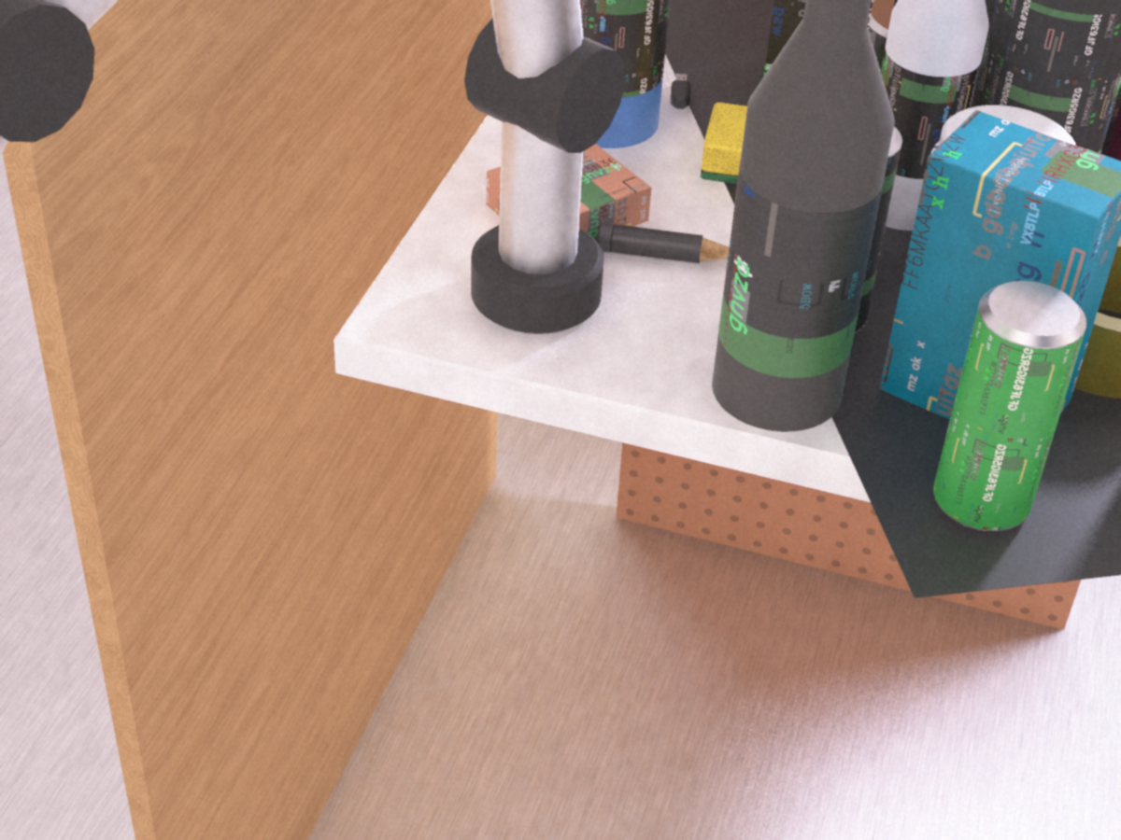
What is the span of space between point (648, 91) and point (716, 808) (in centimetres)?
97.8

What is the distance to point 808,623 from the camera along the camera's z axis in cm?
214.1

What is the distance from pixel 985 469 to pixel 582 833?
1.08 meters

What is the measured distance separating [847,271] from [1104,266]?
14.3 cm

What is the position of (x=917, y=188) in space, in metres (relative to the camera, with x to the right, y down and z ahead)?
(0.231, -0.150, 1.140)

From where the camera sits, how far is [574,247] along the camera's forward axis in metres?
1.05

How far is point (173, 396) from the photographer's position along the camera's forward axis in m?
1.29

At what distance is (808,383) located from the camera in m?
0.98

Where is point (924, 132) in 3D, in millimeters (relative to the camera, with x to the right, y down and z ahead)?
(230, -182, 1112)

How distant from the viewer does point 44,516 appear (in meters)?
2.23

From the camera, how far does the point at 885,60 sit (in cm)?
111.0

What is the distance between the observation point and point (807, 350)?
3.164 ft

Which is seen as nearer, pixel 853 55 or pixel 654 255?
pixel 853 55

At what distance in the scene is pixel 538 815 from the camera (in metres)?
1.91

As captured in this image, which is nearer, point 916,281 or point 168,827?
point 916,281

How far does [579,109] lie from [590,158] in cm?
19.3

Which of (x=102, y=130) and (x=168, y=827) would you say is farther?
(x=168, y=827)

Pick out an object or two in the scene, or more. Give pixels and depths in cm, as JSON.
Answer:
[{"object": "can", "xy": [1008, 404], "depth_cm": 88.6}, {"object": "marker", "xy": [659, 244], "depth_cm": 111.3}]
